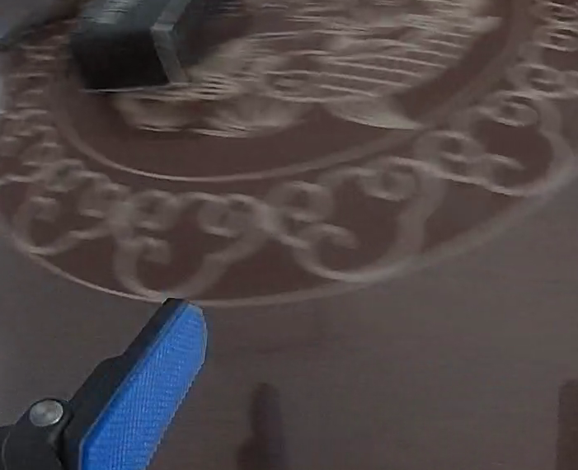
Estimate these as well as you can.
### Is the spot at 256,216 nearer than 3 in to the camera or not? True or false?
False.

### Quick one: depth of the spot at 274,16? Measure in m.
0.254 m.

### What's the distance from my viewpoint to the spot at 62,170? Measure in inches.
8.8 in.

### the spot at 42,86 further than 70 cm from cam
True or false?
False.

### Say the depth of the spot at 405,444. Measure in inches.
5.2 in.

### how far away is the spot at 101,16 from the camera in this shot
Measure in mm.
222 mm.

